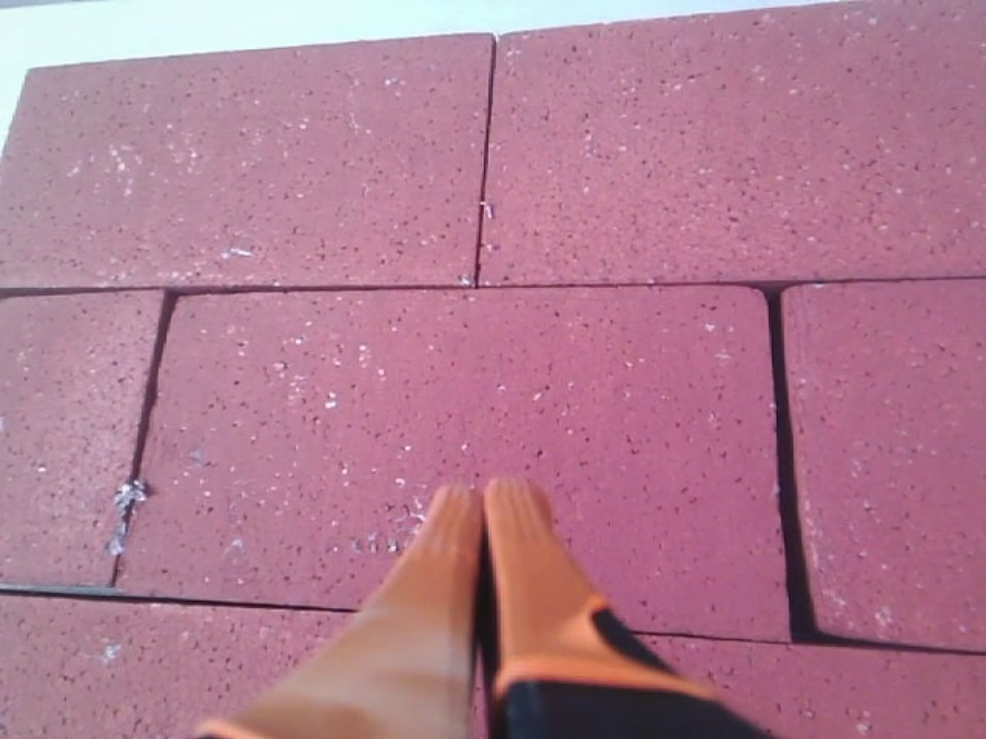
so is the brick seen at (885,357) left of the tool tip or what No.
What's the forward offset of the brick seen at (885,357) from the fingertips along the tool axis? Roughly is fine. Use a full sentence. The gripper's remaining advance to be level with the brick seen at (885,357) is 5 in.
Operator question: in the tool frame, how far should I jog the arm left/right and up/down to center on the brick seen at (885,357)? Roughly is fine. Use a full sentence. The sideways and vertical offset from the gripper's axis to the brick seen at (885,357) is 5 in to the right and 1 in down.
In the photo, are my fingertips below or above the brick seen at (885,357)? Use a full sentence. In the photo, the fingertips are below the brick seen at (885,357).
